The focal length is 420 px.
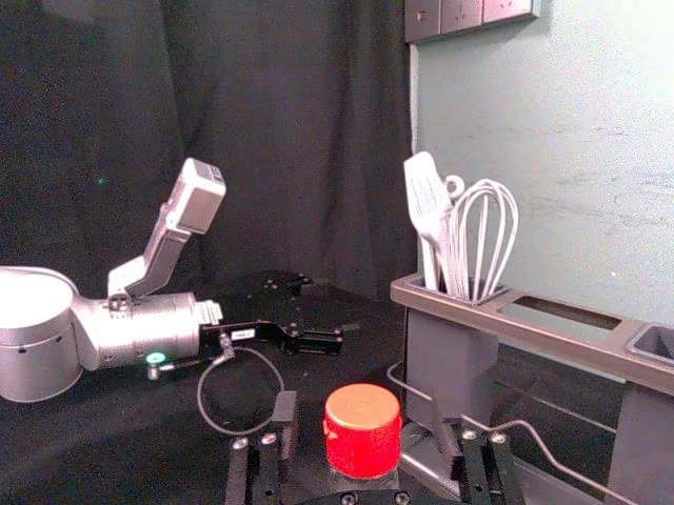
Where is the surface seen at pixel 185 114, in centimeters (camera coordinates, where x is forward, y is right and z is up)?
(73.2, -26.7, 24.7)

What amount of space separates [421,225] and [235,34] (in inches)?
24.81

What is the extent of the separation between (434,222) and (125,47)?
621 millimetres

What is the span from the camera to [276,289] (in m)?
0.429

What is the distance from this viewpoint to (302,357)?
1.750 ft

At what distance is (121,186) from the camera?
702 mm

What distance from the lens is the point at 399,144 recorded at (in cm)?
91.6

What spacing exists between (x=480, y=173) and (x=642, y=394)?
2.263 feet

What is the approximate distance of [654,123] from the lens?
633mm

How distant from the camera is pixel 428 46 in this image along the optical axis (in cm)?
87.0

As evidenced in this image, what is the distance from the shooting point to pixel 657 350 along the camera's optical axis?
0.243 metres

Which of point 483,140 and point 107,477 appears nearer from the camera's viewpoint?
point 107,477

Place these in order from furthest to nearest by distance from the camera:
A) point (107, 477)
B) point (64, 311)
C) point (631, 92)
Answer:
1. point (631, 92)
2. point (107, 477)
3. point (64, 311)

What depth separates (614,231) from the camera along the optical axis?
2.296 ft

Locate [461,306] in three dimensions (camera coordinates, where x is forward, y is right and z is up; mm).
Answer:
(282, 85, -36)

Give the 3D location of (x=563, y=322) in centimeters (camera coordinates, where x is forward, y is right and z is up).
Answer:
(28.7, 15.8, -4.8)

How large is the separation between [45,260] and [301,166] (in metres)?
0.487

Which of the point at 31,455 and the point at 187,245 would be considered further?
the point at 187,245

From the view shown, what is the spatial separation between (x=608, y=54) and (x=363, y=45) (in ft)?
1.445

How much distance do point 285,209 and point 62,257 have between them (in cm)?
41.0

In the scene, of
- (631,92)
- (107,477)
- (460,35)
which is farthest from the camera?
(460,35)

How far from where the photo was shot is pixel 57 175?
65.3cm

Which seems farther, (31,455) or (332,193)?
(332,193)
